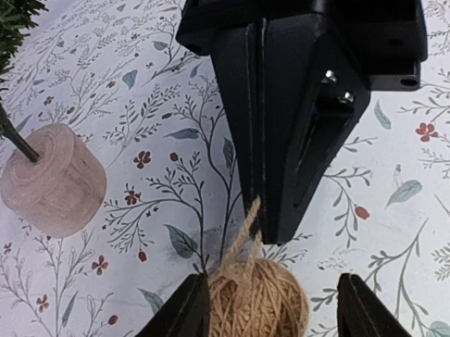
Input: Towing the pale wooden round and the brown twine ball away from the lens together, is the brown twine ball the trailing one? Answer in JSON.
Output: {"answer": "yes"}
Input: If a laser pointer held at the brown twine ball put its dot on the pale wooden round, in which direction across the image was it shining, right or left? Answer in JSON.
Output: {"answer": "left"}
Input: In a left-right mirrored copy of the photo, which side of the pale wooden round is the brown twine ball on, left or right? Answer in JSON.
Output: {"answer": "left"}
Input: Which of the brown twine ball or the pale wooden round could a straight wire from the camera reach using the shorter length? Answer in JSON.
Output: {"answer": "the brown twine ball"}
